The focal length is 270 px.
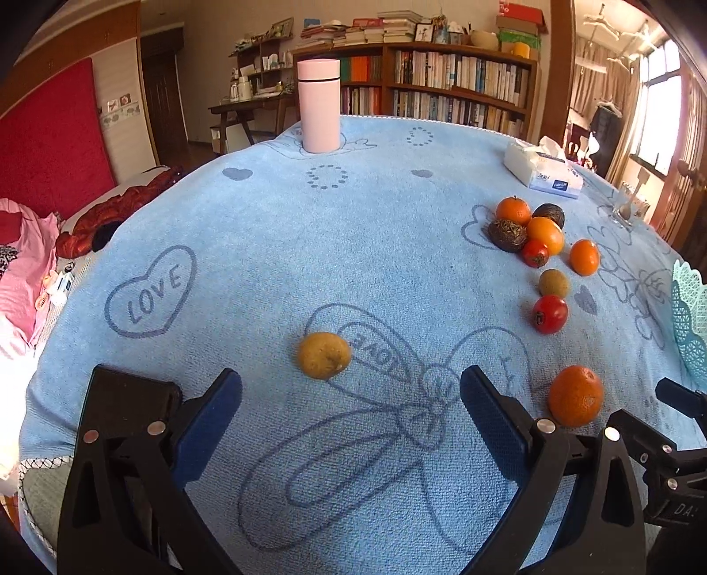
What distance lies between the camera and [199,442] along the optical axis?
6.8cm

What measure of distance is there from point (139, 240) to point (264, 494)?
0.199 m

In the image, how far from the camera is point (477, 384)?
0.091m

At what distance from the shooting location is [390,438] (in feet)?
0.391

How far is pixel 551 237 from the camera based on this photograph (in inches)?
8.13

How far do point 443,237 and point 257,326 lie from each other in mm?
176

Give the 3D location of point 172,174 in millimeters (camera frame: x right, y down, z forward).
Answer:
(-1066, -702, 1261)

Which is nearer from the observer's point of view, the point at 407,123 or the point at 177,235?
the point at 177,235

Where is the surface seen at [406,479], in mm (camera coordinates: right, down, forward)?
(26, 89, 104)

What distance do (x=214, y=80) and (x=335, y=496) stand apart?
4.094 meters

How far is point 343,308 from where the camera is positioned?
17.8 centimetres

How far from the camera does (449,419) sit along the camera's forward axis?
4.93 inches

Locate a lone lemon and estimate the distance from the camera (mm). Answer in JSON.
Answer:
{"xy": [323, 355], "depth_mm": 130}

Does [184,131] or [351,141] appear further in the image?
[184,131]

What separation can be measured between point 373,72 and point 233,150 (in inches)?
76.12

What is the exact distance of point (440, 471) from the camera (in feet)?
0.347

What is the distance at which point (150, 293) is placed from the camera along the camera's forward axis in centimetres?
14.5

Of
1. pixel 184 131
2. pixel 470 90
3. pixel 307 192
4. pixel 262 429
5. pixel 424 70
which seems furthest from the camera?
pixel 184 131
